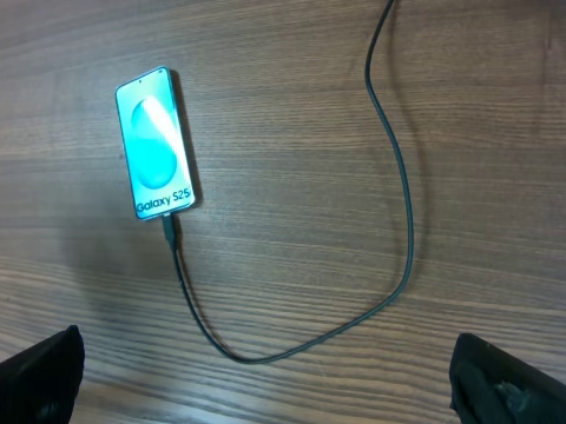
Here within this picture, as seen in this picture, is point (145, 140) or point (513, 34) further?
point (145, 140)

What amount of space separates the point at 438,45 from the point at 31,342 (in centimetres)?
50.9

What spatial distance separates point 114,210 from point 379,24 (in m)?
0.310

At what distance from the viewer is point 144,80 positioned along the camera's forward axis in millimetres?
382

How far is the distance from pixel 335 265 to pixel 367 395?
0.107 meters

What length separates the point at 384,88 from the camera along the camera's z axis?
0.321 metres

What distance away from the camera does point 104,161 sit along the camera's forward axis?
402 millimetres

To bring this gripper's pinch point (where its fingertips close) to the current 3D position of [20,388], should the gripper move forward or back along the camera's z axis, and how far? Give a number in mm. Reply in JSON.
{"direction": "back", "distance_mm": 25}

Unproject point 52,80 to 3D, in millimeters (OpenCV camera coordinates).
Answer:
(-269, -153, 431)

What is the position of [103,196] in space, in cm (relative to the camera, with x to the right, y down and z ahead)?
(-19.2, -1.7, 40.0)

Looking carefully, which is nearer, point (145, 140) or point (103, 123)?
point (145, 140)

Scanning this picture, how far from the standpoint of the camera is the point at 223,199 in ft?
1.176

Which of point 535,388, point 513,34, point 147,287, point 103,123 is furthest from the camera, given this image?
point 103,123

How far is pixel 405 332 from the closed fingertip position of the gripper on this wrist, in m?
0.242

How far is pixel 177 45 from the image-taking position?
0.383m

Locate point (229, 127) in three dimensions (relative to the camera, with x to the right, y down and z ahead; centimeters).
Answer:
(-5.1, -8.0, 36.0)

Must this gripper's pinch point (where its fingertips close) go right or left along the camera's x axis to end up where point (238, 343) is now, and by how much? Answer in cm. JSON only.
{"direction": "left", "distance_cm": 3.6}

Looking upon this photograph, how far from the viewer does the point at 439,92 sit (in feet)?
1.013

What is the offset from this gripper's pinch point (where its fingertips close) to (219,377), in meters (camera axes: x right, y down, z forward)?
(-0.054, 0.118, 0.255)

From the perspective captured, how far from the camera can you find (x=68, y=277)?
40.7cm

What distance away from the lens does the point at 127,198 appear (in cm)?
39.0

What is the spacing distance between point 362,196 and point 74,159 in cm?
31.5

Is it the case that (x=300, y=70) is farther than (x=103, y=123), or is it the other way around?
(x=103, y=123)

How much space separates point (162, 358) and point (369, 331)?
0.661 ft

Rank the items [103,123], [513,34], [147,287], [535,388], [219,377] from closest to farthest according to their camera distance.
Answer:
1. [535,388]
2. [513,34]
3. [219,377]
4. [147,287]
5. [103,123]

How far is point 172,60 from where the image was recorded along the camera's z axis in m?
0.384

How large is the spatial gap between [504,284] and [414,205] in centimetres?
8.6
